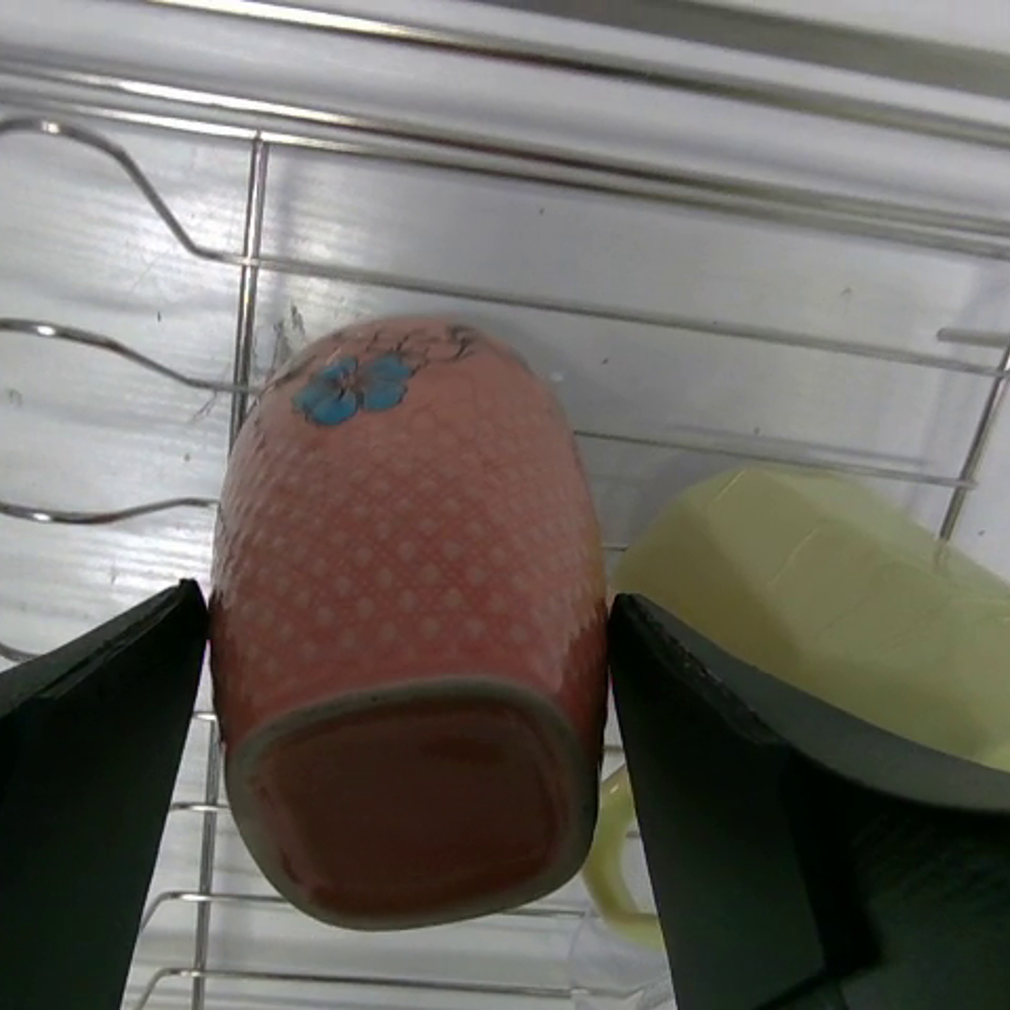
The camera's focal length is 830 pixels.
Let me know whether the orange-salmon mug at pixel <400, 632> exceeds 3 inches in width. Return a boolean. false
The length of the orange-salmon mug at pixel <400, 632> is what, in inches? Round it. 4 inches
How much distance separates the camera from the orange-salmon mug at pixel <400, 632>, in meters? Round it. 0.11 meters
